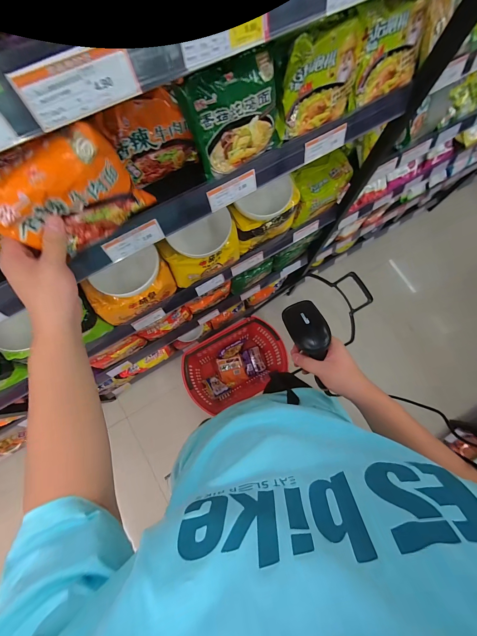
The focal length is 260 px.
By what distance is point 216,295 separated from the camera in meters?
0.993

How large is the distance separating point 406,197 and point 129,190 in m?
1.469

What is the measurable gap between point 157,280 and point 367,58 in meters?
0.571

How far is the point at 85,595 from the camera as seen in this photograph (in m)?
0.207

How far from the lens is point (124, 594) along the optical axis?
7.55 inches

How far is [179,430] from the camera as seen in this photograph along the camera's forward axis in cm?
152.0

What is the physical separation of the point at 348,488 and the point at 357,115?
0.606 m

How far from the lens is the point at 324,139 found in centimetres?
48.9

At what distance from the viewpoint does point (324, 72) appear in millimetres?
404

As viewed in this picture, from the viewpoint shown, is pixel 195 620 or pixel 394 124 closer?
pixel 195 620

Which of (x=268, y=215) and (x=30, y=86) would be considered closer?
(x=30, y=86)

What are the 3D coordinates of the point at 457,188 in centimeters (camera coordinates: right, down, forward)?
(142.6, -84.4, 170.2)

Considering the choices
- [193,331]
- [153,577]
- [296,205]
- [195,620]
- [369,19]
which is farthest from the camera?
[193,331]

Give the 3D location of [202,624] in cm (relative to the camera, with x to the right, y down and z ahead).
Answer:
(-2.4, 20.6, 17.5)

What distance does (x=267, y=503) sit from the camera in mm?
250

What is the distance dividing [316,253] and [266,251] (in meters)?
0.404

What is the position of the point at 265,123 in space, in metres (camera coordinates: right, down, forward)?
(0.043, -0.305, 0.410)

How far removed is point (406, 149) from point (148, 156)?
2.527ft

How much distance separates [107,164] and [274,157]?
0.310 metres

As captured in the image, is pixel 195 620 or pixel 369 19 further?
pixel 369 19

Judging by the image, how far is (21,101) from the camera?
0.710 ft

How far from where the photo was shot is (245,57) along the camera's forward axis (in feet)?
1.124

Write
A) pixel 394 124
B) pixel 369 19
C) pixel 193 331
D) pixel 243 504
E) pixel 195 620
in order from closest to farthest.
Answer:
1. pixel 195 620
2. pixel 243 504
3. pixel 369 19
4. pixel 394 124
5. pixel 193 331
